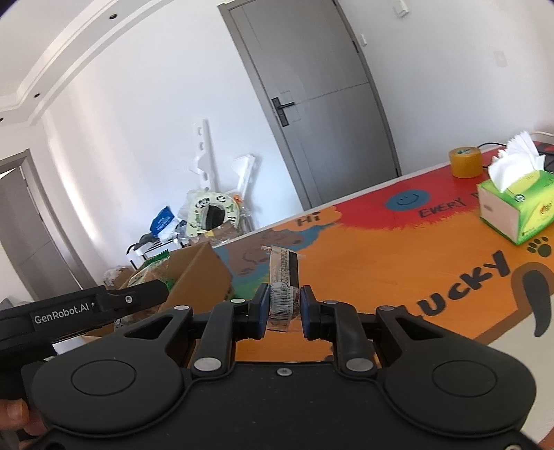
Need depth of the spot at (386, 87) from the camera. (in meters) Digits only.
1.48
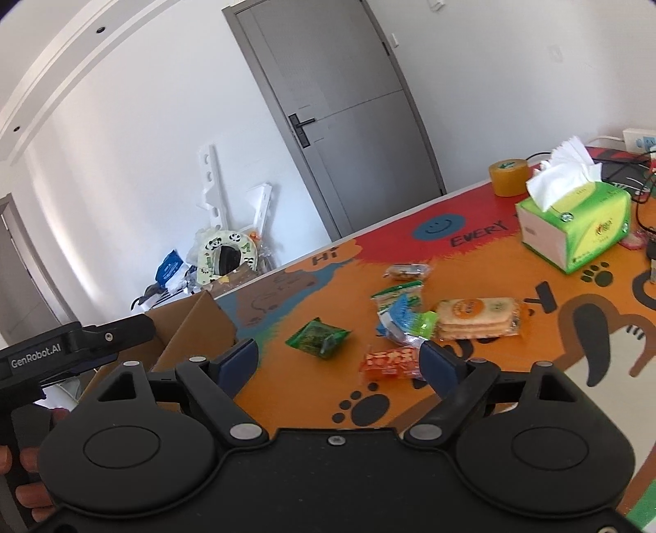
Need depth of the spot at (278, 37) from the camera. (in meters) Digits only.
1.47
